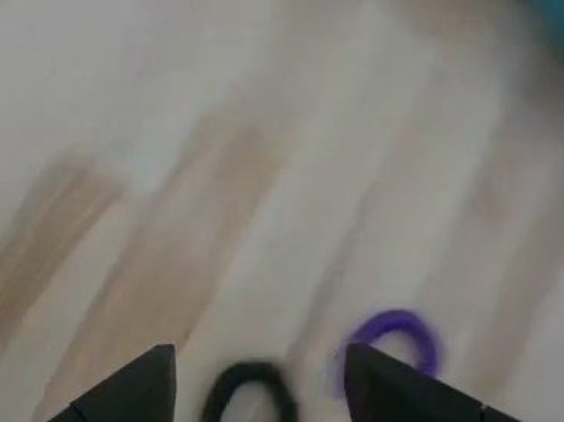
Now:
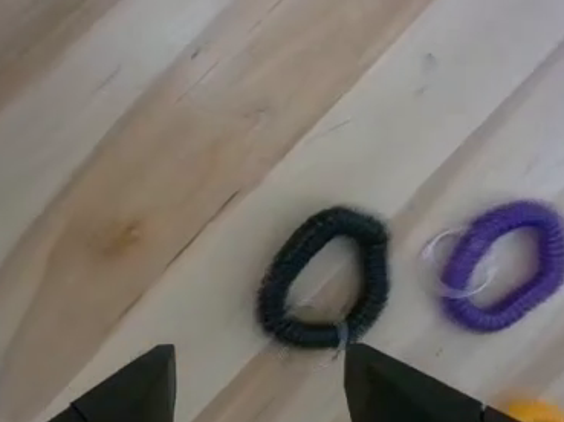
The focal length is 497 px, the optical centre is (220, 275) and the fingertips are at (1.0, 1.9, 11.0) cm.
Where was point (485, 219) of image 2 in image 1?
[361, 330]
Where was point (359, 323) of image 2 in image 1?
out of view
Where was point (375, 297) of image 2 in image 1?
[289, 420]
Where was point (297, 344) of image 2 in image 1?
out of view
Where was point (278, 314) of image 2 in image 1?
out of view
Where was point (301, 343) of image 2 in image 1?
out of view
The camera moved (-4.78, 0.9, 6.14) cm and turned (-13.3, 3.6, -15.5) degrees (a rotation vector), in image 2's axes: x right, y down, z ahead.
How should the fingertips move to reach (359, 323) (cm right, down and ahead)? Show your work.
Same point in image 1: out of view, so can't triangulate
Depth by eye ≈ 17.2 cm
Right of the camera = (x − centre x) × depth / focal length = (359 − 220) × 17.2 / 497 = 4.8 cm
Down from the camera = (y − centre y) × depth / focal length = (323 − 275) × 17.2 / 497 = 1.7 cm
From the fingertips = (right, down, depth) − fingertips = (4.8, 1.7, 17.2) − (1.0, 1.9, 11.0) = (3.8, -0.2, 6.2) cm
Between the fingers? no
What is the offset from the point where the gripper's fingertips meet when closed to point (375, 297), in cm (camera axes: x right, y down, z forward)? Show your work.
Same point in image 1: (289, 420)
Lens distortion: small
With the camera's turn undone = (289, 420) rotated by (13.3, -3.6, 15.5) degrees = (231, 310)
Parallax in x = 231 − 375 = -144 px
Pixels from centre = 231 − 220 = 11 px
Depth = (focal length × move right − pixels from centre × move ahead) / parallax = (497 × (-4.78) − 11 × 6.14) / (-144) = (-2375.66 − 67.54) / (-144) = -2443.2 / (-144) = 17.0 cm
Right of the camera = (x − centre x) × depth / focal length = (375 − 220) × 17.0 / 497 = 5.3 cm
Down from the camera = (y − centre y) × depth / focal length = (297 − 275) × 17.0 / 497 = 0.8 cm
From the fingertips = (right, down, depth) − fingertips = (5.3, 0.8, 17.0) − (1.0, 1.9, 11.0) = (4.3, -1.1, 6.0) cm
Between the fingers? no
